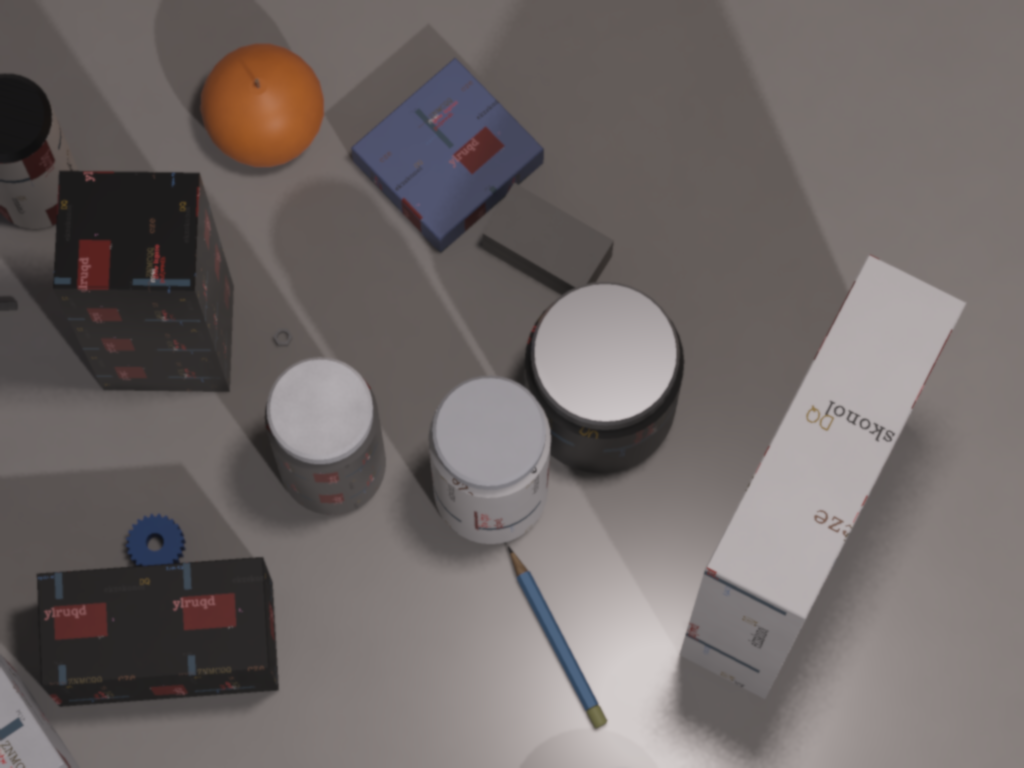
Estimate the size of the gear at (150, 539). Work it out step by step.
Real span ≈ 3.3 cm
Edge pixels: (127, 541), (183, 537)
Apparent span = sqrt((183 - 127)^2 + (541 - 537)^2) = 56 px
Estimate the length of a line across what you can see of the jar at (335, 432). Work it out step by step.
Real span ≈ 6.0 cm
Edge pixels: (273, 451), (379, 420)
Apparent span = sqrt((379 - 273)^2 + (451 - 420)^2) = 110 px
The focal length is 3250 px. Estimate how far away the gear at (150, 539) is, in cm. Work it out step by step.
Depth = focal length * real span / apparent span = 3250 * 3.3 / 56 = 191.5 cm
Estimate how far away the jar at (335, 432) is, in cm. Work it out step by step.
Depth = focal length * real span / apparent span = 3250 * 6.0 / 110 = 177.3 cm
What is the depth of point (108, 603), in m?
1.802
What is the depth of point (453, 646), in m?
1.874
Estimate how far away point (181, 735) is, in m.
1.862
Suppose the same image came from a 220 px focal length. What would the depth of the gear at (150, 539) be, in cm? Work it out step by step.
Depth = focal length * real span / apparent span = 220 * 3.3 / 56 = 13.0 cm
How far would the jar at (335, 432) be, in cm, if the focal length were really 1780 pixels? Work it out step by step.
Depth = focal length * real span / apparent span = 1780 * 6.0 / 110 = 97.1 cm
